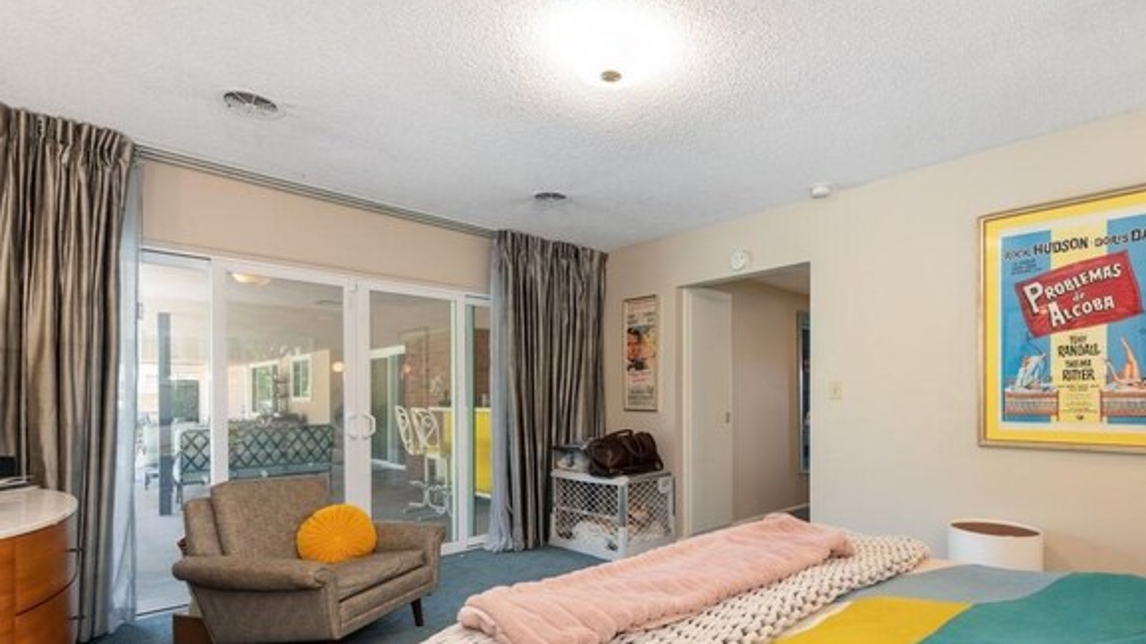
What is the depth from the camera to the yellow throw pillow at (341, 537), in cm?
277.5
